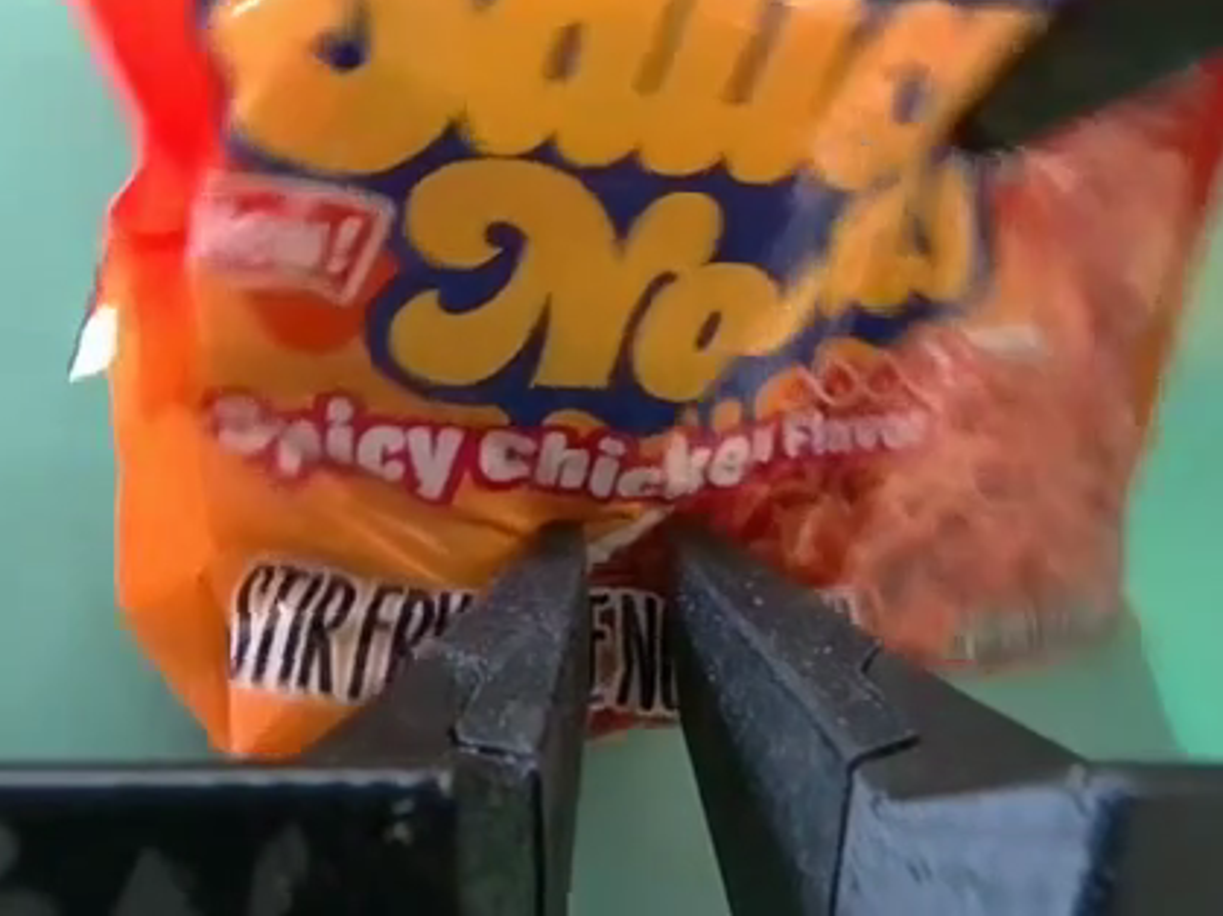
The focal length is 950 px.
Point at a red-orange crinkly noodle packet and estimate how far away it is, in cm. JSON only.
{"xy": [570, 258], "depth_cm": 8.7}
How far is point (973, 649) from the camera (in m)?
0.111
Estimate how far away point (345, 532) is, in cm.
9.3
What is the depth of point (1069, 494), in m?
0.111
